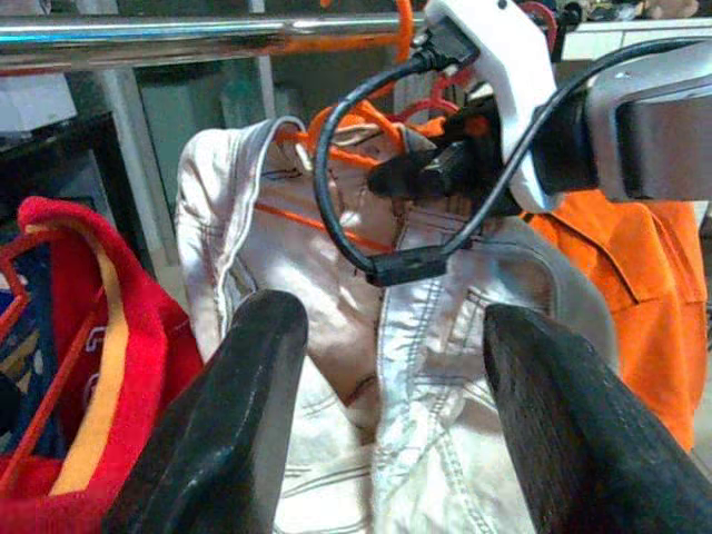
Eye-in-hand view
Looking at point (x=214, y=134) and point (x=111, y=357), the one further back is point (x=214, y=134).
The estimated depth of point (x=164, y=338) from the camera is 294 mm.
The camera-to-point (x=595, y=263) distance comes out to 402 mm.
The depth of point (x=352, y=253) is 177 mm.
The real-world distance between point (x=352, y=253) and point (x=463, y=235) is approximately 49 mm.
